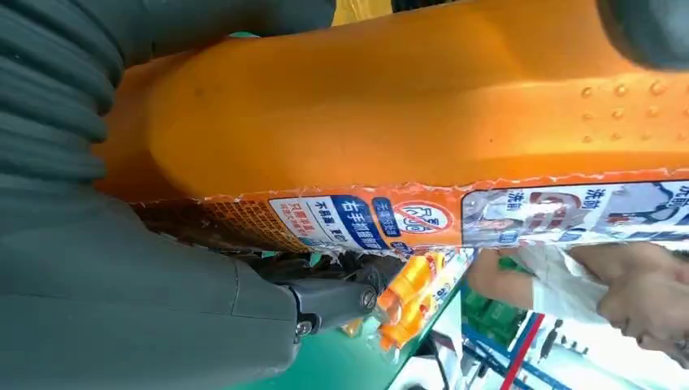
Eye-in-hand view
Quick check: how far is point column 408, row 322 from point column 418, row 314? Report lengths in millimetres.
23 millimetres.

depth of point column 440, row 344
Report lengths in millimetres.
944 millimetres.

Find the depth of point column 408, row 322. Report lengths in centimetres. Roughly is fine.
56 centimetres.

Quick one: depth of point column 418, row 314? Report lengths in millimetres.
570 millimetres.

